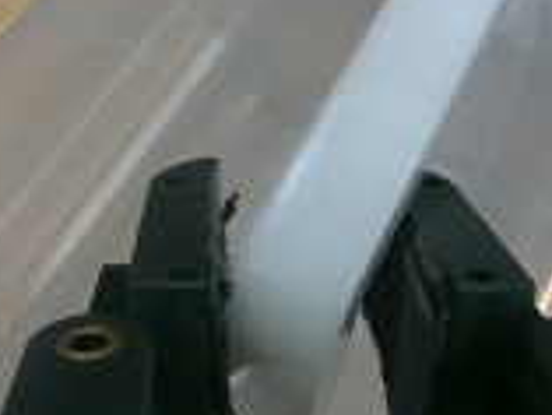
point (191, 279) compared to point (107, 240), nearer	Point (191, 279).
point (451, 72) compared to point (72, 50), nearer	Point (451, 72).
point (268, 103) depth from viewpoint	379 mm.
